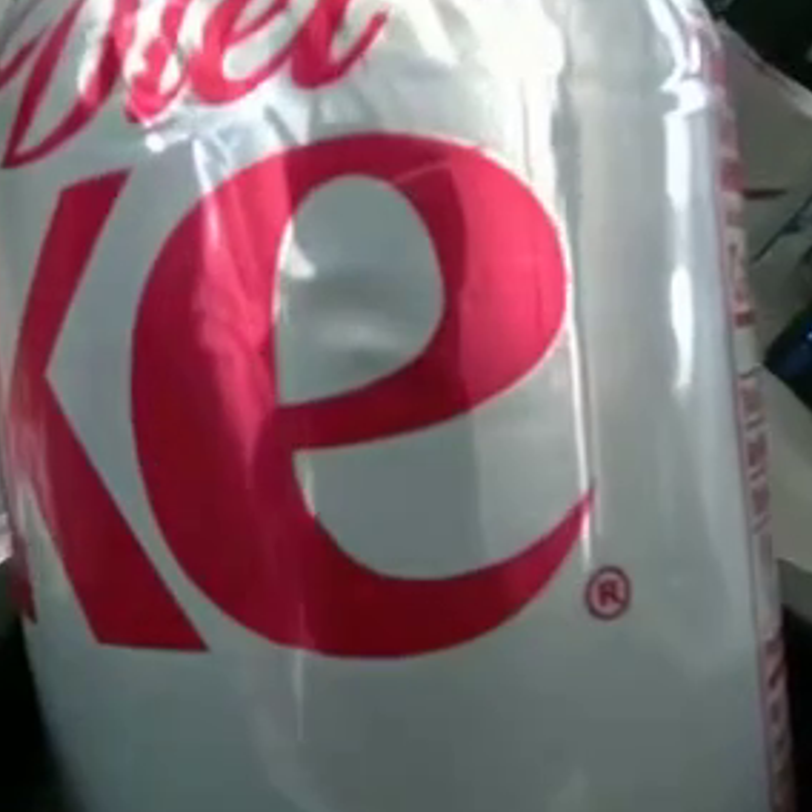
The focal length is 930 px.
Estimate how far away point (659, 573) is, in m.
0.065
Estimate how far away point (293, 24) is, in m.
0.061
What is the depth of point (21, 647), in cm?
7.9
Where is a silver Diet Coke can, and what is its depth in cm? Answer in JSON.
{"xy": [373, 461], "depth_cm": 6.2}
